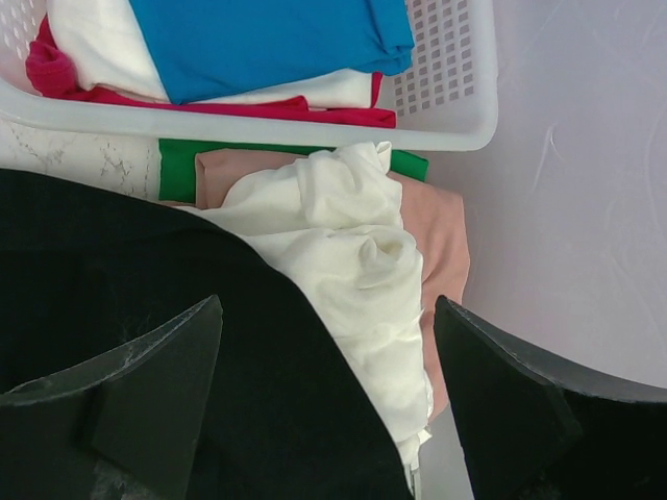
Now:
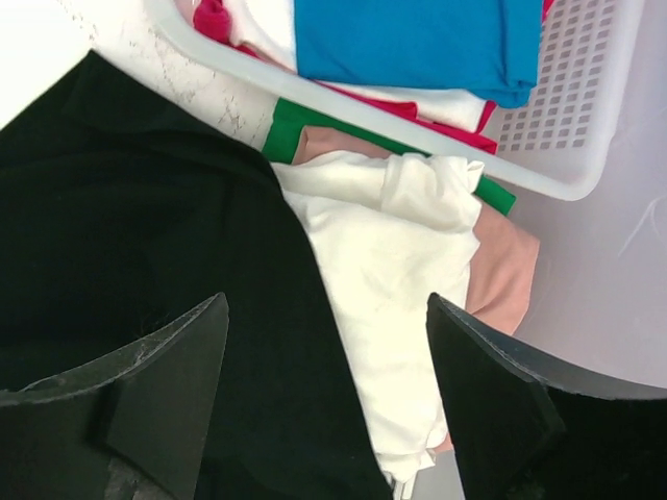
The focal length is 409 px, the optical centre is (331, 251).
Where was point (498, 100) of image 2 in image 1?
[383, 70]
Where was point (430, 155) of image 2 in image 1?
[335, 148]
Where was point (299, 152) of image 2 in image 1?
[200, 183]
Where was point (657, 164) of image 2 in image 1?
[542, 93]
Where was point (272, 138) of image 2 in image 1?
[166, 174]
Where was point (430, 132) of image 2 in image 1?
[327, 125]
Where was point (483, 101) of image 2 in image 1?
[368, 74]
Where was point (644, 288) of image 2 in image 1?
[564, 211]
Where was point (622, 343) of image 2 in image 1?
[560, 267]
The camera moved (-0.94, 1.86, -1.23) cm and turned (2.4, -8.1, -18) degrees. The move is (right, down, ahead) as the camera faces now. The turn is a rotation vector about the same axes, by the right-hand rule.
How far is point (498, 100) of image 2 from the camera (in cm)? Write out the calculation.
In image 1: (383, 70)
Lens distortion: small
Without the rotation = (383, 70) rotated by (-2.4, 8.1, 18) degrees = (494, 118)
Shift in y = 118 - 100 = 18 px
Pixels from centre = 118 - 251 = -133 px
Depth = (focal length * move down - pixels from centre * move ahead) / shift = (409 * 1.86 - (-133) * (-1.23)) / 18 = (760.74 - 163.59) / 18 = 597.15 / 18 = 33.2 cm
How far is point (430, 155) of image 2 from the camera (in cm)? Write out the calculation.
In image 1: (335, 148)
Lens distortion: small
Without the rotation = (335, 148) rotated by (-2.4, 8.1, 18) degrees = (421, 180)
Shift in y = 180 - 155 = 25 px
Pixels from centre = 180 - 251 = -71 px
Depth = (focal length * move down - pixels from centre * move ahead) / shift = (409 * 1.86 - (-71) * (-1.23)) / 25 = (760.74 - 87.33) / 25 = 673.41 / 25 = 26.9 cm
